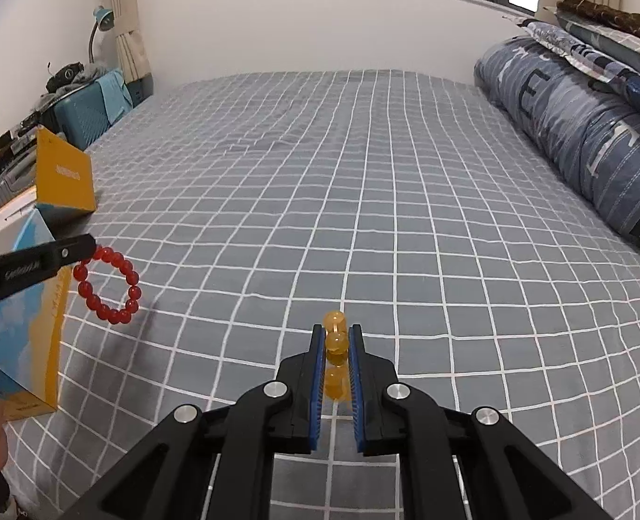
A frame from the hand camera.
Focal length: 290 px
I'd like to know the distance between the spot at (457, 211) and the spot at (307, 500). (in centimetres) 39.3 centimetres or so.
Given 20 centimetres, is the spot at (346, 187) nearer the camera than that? Nope.
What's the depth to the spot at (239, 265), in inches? Depth: 12.4 inches.
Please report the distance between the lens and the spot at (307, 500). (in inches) Estimated at 5.8 inches.
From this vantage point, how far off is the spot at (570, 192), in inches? 17.6 inches, roughly.
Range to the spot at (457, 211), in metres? About 0.381 metres.
